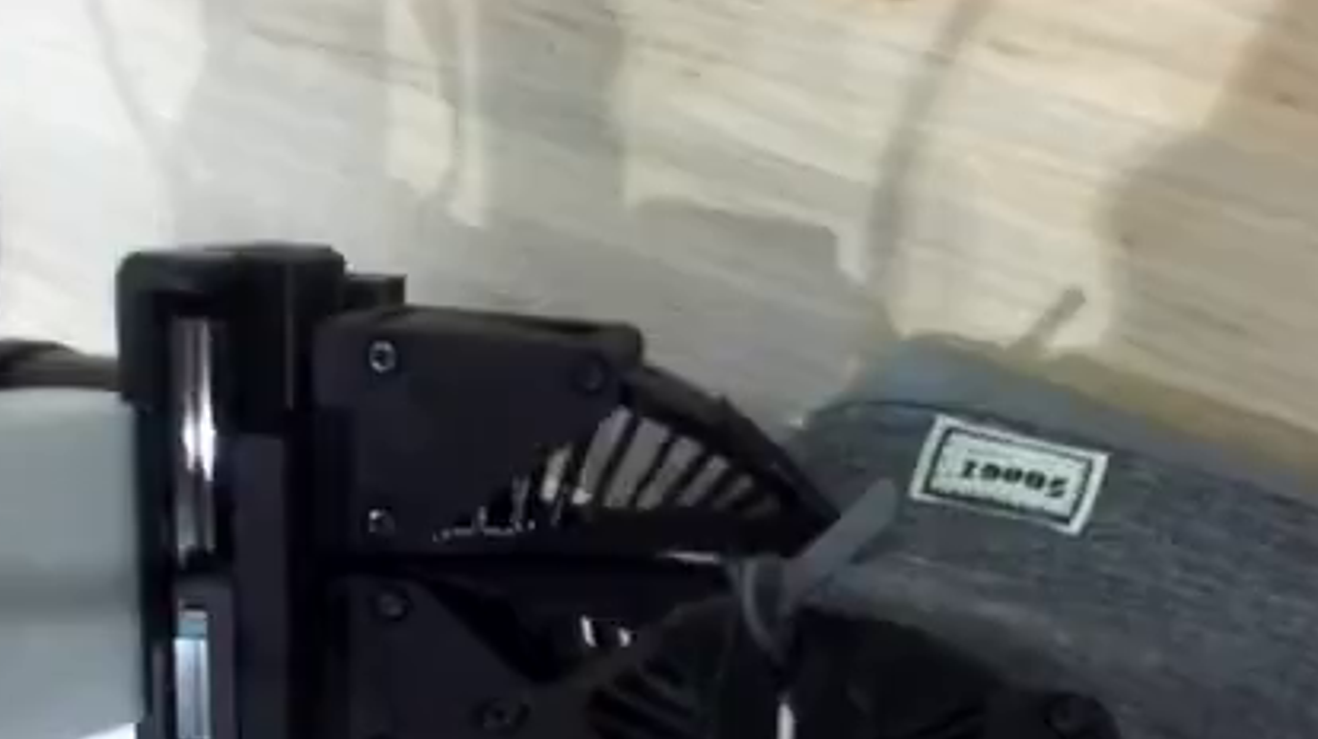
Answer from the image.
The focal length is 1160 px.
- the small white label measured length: 3.6 cm.
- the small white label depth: 24.0 cm.
